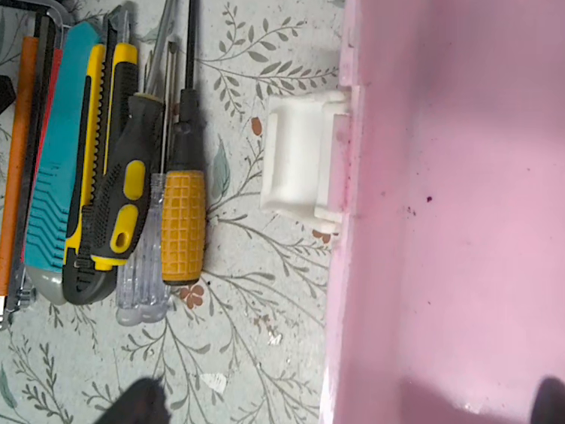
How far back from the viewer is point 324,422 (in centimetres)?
18.0

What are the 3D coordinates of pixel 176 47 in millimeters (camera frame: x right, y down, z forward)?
(-60, -90, 294)

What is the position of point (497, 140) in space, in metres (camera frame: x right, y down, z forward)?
(0.092, -0.028, 0.204)

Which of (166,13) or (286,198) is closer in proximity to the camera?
(286,198)

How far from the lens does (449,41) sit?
0.211 metres

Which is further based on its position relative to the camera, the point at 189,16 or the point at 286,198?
the point at 189,16

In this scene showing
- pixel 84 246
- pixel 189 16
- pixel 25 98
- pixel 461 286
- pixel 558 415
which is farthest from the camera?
pixel 25 98

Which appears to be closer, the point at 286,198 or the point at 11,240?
the point at 286,198

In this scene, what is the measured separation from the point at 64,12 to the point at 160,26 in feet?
0.254

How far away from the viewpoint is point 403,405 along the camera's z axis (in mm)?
236

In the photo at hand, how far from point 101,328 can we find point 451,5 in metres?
0.264

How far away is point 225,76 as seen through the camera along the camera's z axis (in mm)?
278

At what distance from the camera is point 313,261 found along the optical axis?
26.0 centimetres

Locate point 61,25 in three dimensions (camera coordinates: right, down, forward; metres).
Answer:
(-0.138, -0.113, 0.327)

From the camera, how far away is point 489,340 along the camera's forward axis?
21.4 cm

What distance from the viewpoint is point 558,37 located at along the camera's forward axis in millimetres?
188

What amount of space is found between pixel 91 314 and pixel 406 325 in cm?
19.9

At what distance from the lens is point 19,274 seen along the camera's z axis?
0.358 meters

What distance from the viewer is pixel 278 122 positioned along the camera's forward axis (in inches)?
8.56

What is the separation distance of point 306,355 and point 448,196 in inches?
4.09

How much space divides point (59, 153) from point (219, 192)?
0.351 ft

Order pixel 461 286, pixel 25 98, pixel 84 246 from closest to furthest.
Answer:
pixel 461 286 → pixel 84 246 → pixel 25 98

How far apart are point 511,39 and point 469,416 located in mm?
151
